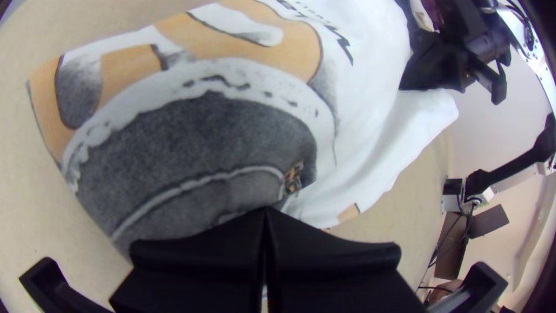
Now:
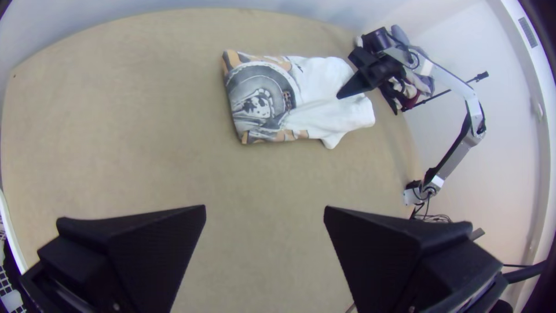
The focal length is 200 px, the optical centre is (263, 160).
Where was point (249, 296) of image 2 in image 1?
out of view
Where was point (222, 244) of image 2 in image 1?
out of view
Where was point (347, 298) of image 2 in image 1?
out of view
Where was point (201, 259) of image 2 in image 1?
out of view
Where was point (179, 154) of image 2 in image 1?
out of view
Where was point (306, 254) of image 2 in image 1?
out of view
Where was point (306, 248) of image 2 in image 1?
out of view
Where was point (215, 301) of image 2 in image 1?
out of view
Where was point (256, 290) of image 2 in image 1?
out of view
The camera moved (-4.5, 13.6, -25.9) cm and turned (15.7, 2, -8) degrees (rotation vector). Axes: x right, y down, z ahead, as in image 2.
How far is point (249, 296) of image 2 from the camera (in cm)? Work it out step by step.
In image 1: out of view, so can't triangulate
Depth ≈ 25.4 cm
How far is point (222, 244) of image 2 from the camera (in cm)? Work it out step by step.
In image 1: out of view, so can't triangulate
Depth ≈ 25.9 cm
